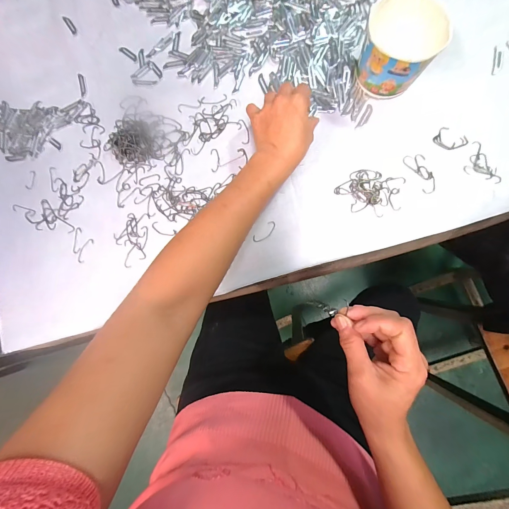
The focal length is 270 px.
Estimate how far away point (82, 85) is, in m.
0.445
